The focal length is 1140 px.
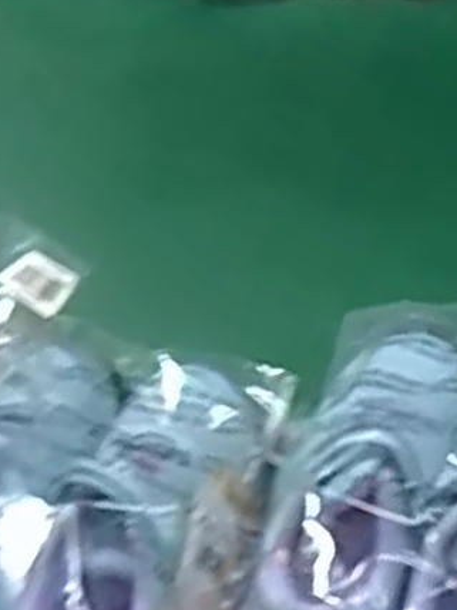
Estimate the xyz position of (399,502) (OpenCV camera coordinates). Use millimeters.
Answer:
(74, 85, 487)

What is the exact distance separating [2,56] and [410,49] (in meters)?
0.312

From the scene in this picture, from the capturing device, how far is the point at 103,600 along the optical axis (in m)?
0.489

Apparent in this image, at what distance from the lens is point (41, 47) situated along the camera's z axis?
88.3cm

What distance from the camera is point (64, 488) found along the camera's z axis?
0.510 m

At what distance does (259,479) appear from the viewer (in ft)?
1.811

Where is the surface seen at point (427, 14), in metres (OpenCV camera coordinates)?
(0.146, -0.211, 0.825)

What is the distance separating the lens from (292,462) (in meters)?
0.518

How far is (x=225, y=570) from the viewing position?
1.711 ft

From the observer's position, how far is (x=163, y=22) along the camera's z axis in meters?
0.869

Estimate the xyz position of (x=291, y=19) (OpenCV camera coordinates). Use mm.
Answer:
(47, -214, 856)

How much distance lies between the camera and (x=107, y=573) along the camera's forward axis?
489mm

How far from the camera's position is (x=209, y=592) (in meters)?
0.515
